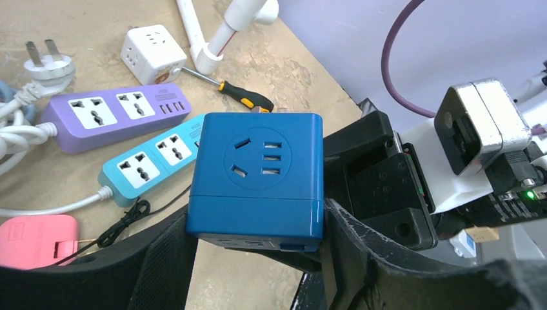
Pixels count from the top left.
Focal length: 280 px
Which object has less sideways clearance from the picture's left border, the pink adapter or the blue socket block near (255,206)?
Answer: The pink adapter
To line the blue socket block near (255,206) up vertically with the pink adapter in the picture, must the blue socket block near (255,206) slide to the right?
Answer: No
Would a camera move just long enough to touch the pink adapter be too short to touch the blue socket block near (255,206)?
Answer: No
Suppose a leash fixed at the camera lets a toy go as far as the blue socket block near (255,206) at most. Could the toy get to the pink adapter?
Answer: No
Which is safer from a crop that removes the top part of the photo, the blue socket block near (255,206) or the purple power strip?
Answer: The blue socket block
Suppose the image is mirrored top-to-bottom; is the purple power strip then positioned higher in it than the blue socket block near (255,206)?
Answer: No
